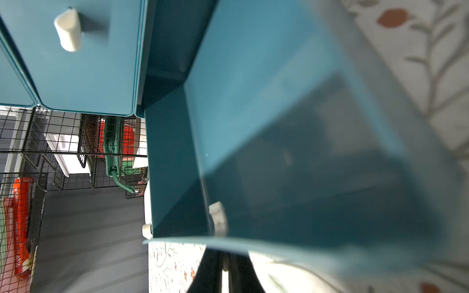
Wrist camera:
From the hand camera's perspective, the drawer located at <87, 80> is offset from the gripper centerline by seven centimetres up.
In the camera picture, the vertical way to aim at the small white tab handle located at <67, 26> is up.
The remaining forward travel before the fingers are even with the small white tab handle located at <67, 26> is five centimetres.
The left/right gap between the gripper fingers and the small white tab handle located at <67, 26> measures nine centimetres to the left.
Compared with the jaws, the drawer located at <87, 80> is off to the left.
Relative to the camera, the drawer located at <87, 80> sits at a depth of fourteen centimetres.
